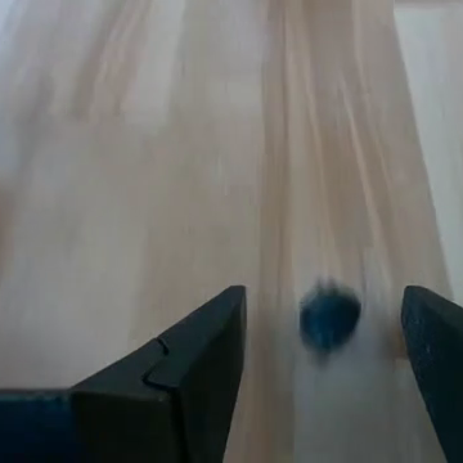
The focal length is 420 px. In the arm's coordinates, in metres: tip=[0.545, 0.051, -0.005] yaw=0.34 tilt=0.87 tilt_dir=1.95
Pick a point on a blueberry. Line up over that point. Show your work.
Blueberry: at (331, 306)
Where the gripper would land: (333, 307)
Gap right in the image ~ -0.001 m
Gap up in the image ~ -0.003 m
Image right, in the arm's axes = (cos(yaw), sin(yaw)) = (cos(0.34), sin(0.34)) = (0.943, 0.333)
Image up, in the arm's axes = (-sin(yaw), cos(yaw)) = (-0.333, 0.943)
Move = gap right * image right + gap up * image up = -0.001 * (0.943, 0.333) + (-0.003) * (-0.333, 0.943) = (0.000, -0.003) m
New position = tip + move = (0.545, 0.051) + (0.000, -0.003) = (0.545, 0.048) m
Length of the move = sqrt(0.000**2 + (-0.003)**2) = 0.003 m
Lined up to begin with (within 0.02 m)? 0.003 < 0.02, so yes
